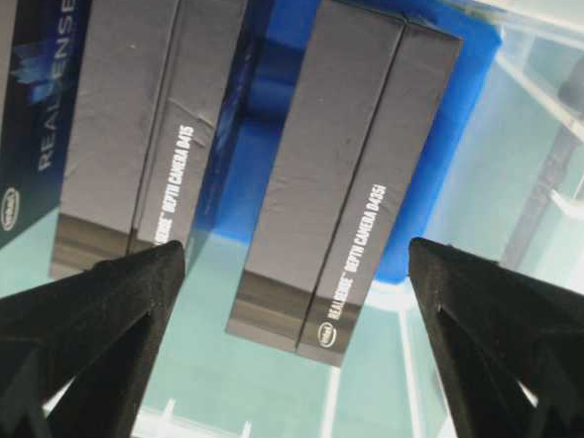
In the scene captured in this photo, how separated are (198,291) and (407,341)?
0.114 metres

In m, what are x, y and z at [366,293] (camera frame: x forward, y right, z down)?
(0.265, 0.031, 0.031)

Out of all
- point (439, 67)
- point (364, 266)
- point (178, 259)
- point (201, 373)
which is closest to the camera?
point (178, 259)

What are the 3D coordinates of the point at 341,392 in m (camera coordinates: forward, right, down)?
(0.306, 0.024, 0.083)

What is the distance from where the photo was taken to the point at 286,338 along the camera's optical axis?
279mm

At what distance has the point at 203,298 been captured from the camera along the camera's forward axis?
0.335 meters

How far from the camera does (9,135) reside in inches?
10.73

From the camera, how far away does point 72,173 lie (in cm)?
26.4

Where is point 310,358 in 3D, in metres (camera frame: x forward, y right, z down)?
(0.281, 0.008, 0.061)

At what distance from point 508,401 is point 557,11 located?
0.100 m

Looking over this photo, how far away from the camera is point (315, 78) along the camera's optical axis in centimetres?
23.6

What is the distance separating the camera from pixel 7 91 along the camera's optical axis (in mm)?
260

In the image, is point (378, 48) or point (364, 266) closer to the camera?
point (378, 48)

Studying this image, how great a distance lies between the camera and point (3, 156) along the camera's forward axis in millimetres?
274

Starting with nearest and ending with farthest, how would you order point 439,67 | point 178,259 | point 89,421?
point 89,421, point 178,259, point 439,67

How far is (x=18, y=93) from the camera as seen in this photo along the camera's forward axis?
26.8 centimetres

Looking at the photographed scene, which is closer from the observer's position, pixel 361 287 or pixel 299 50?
pixel 361 287

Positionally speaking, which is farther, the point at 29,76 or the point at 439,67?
the point at 29,76

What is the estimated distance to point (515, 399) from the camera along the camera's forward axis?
0.119m

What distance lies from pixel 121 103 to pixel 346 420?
17.0 centimetres

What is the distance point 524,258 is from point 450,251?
0.094m

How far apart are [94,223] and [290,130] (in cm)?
9.3
